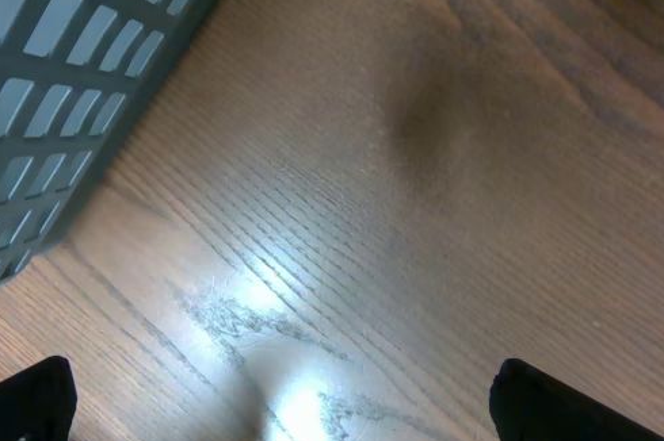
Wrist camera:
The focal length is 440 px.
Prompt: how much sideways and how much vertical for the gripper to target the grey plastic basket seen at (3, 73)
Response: 0.091 m left and 0.055 m up

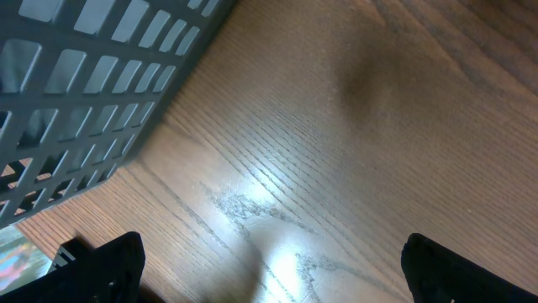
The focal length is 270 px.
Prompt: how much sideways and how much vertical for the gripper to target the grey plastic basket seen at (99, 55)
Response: 0.091 m left and 0.055 m up

